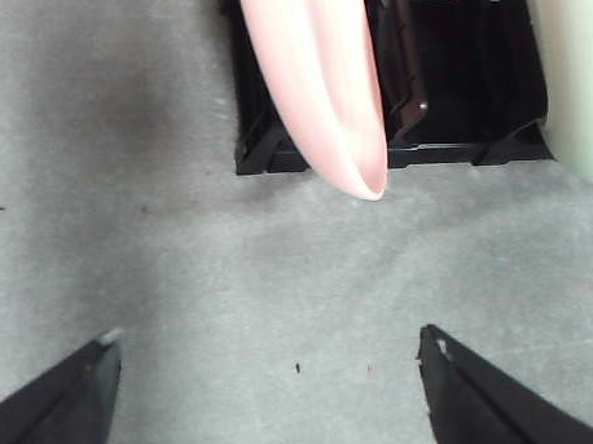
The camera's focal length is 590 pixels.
| camera-to-pixel (x=95, y=281) distance | 30.7cm |
| pixel (x=408, y=271) camera distance | 36.3cm |
| lens-to-pixel (x=175, y=256) distance | 32.3cm |
| Euclidean pixel (x=95, y=281)–pixel (x=321, y=354) | 13.1cm |
| depth to pixel (x=251, y=372) | 32.1cm |
| greater camera distance (pixel (x=321, y=354), pixel (x=579, y=123)) | Pixel (x=321, y=354) |
| range to pixel (x=175, y=168) | 33.4cm |
